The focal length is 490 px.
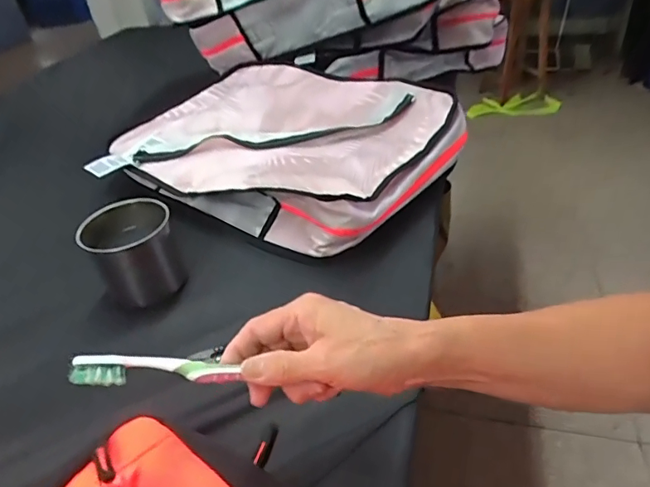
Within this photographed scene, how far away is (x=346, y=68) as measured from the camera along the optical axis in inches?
39.60

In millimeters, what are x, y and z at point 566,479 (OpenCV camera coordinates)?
(528, 518, 1073)

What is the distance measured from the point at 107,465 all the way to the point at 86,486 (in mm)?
19

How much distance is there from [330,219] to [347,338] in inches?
10.80

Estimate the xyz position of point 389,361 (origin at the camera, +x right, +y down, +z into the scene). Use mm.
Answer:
(41, 76, 316)

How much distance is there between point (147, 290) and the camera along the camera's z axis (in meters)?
0.581

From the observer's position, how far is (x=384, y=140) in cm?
74.5

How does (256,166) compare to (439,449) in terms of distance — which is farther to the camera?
(439,449)

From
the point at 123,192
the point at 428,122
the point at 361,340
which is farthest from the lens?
the point at 123,192

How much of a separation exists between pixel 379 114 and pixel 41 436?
0.645 metres

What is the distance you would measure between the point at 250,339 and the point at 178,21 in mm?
888

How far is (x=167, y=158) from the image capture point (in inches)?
30.14

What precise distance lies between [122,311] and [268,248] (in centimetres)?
19.2

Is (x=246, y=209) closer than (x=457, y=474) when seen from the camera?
Yes

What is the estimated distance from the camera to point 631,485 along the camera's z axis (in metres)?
1.061

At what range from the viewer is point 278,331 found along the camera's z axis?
350 millimetres

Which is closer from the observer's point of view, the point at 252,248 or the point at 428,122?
the point at 252,248

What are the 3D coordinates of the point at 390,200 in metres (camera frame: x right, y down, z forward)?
(0.083, -0.055, 0.627)

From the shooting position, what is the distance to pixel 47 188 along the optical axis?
0.851m

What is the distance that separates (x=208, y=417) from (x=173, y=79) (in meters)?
0.844

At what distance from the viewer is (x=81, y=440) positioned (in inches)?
17.35

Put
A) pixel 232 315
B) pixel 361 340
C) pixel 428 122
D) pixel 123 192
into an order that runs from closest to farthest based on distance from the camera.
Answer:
pixel 361 340, pixel 232 315, pixel 428 122, pixel 123 192

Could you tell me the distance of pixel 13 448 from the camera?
0.446m
